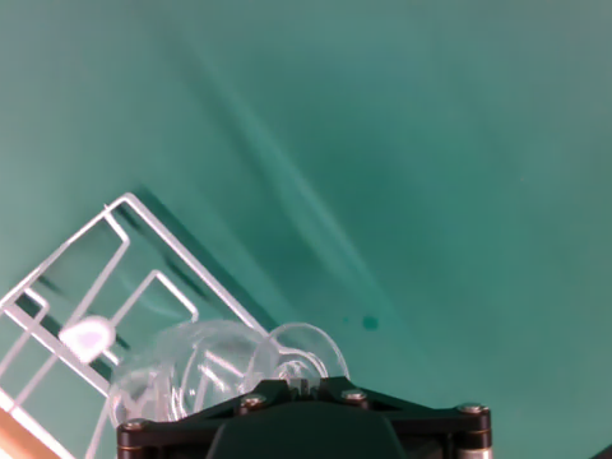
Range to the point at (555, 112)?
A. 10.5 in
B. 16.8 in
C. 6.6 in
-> B.
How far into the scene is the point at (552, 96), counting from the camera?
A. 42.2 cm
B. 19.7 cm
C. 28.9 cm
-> A.
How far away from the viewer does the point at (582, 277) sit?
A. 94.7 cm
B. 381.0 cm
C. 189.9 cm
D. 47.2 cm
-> D.
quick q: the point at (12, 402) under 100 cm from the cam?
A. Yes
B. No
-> A.
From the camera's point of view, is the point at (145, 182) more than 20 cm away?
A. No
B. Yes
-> B.
